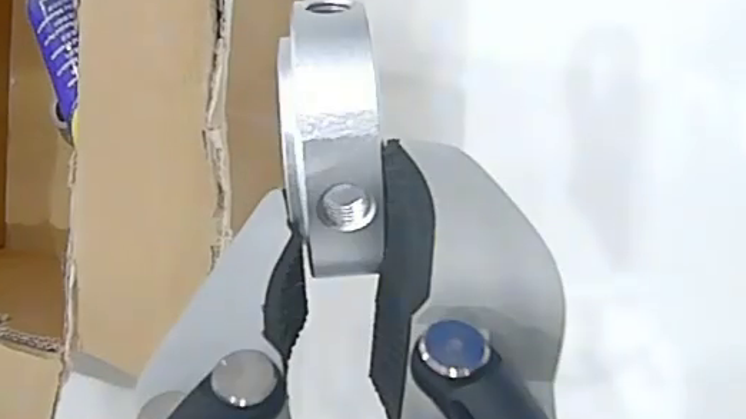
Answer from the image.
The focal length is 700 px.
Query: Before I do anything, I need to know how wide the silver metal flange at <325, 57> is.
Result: About 1.6 centimetres.
